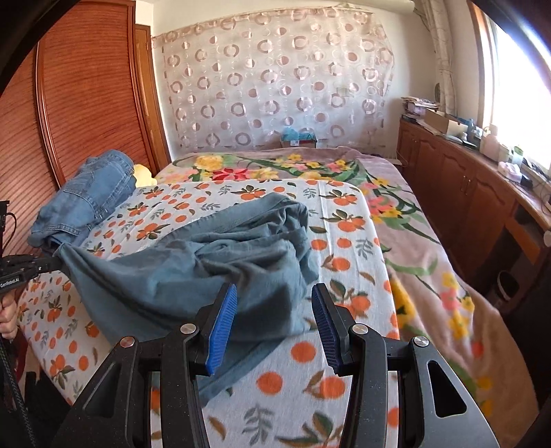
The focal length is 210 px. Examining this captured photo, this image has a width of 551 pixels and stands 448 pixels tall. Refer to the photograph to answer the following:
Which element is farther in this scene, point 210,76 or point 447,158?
point 210,76

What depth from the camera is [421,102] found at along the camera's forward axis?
1281 mm

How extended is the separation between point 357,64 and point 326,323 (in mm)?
2142

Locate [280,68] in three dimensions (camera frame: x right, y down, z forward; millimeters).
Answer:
(81, -1471, 1521)

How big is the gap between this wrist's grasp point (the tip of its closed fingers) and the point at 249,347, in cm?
10.5

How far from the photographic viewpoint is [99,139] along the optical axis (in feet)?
2.587

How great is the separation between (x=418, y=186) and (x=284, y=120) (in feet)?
4.392

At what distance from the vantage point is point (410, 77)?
4.342 feet

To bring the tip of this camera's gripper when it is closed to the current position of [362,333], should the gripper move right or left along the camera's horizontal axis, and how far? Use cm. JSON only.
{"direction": "right", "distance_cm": 3.4}

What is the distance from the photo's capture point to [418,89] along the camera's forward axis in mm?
1367

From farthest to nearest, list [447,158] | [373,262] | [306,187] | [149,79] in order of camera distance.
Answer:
[149,79] > [447,158] > [306,187] > [373,262]

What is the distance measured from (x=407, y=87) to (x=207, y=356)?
7.682 ft

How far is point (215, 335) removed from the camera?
0.079m

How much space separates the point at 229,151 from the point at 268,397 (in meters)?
2.193

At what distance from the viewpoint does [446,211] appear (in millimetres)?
1139

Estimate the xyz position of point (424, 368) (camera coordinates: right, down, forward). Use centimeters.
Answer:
(5.4, 4.7, 5.2)

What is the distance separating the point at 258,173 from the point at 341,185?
78.8 centimetres

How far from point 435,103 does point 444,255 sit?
1.610 meters

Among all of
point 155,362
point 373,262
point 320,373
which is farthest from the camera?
point 373,262

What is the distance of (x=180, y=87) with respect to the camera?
1654mm

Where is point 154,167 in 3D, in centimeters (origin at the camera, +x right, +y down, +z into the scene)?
(-84.1, -48.2, 136.0)

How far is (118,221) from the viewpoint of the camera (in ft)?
1.353

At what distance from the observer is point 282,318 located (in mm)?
207

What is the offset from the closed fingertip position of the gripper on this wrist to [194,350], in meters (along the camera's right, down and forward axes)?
(-0.030, 0.007, -0.059)

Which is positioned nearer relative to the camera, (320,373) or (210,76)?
(320,373)

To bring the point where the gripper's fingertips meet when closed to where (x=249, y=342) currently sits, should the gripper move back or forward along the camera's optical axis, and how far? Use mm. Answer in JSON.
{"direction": "forward", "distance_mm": 71}

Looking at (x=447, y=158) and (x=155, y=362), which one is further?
(x=447, y=158)
